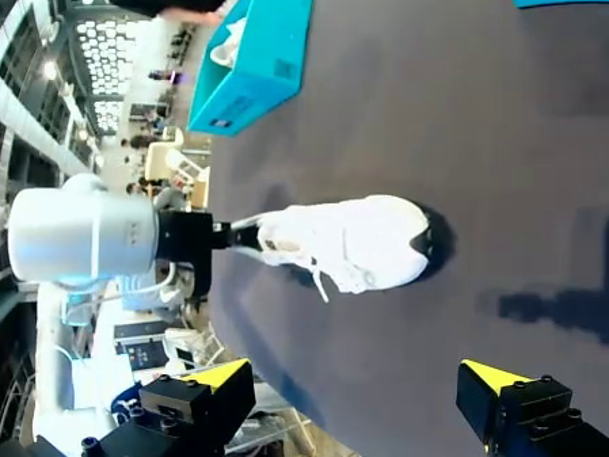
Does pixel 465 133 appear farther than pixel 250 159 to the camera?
No

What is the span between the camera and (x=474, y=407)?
0.076 m

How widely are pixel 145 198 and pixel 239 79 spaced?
0.282m

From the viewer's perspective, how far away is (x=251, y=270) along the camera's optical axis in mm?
661

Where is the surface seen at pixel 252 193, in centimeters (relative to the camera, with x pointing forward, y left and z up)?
(66.0, 12.2, 8.3)

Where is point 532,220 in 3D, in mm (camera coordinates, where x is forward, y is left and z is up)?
(193, -198, 13)

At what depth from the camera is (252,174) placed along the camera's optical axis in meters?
0.664

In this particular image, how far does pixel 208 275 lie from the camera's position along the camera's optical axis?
1.172ft

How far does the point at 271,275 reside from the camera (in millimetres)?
579

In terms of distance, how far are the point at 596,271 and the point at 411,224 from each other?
179mm

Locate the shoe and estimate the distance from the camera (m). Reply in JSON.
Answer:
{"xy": [351, 242], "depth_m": 0.277}

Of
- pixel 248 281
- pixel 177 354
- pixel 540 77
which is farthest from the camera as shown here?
pixel 177 354

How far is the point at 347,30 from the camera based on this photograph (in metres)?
0.407

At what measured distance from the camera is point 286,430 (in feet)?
6.812

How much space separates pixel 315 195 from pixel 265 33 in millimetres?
344

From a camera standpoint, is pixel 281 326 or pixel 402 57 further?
pixel 281 326

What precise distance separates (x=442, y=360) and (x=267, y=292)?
405 millimetres

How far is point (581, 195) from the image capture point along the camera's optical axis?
153 millimetres
